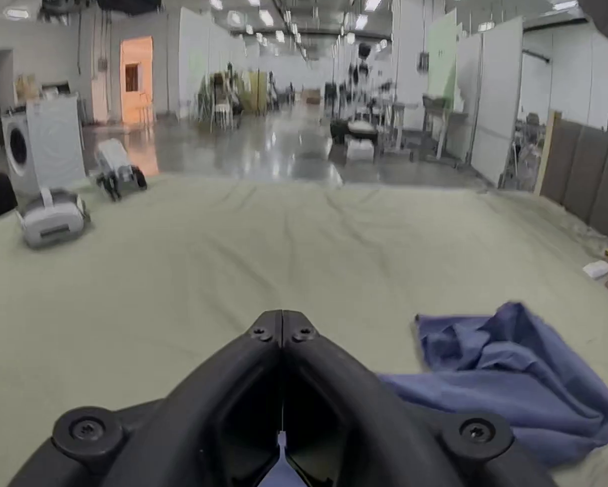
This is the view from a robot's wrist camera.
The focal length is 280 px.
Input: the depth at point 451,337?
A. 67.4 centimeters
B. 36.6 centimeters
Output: B.
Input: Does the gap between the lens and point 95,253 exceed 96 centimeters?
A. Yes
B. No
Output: B.
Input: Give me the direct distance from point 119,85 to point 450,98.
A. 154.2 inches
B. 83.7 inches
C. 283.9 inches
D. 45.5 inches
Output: C.
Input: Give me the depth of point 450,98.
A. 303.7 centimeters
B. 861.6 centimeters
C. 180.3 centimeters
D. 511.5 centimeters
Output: A.
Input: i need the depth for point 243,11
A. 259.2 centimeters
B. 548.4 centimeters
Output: B.
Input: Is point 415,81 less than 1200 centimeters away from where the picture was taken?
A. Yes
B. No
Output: A.
